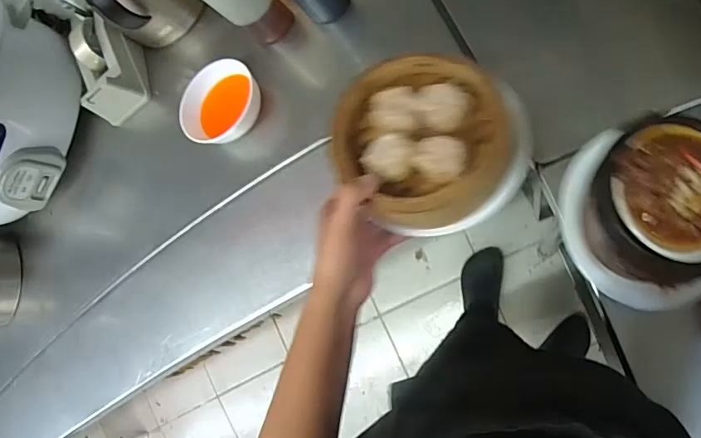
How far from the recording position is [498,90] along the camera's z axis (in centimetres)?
45.6

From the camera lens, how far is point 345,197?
453 millimetres

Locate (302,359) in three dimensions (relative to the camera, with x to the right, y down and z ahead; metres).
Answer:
(-0.043, 0.117, 0.424)

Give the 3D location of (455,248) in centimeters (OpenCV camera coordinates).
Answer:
(27.2, 7.7, 130.9)

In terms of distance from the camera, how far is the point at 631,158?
1.164 feet

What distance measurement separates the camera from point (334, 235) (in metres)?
0.453

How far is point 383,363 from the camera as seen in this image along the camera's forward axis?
135.7 centimetres

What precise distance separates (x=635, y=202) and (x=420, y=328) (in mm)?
1024

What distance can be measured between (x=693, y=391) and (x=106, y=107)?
0.837m

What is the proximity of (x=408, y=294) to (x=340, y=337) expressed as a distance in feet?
3.032

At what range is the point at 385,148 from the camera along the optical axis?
0.464 m

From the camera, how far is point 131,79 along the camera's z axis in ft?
2.210

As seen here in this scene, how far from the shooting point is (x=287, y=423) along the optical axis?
40.1 centimetres

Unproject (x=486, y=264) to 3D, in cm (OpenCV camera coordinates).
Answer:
(33.7, 11.2, 123.8)

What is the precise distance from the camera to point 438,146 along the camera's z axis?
0.446 metres
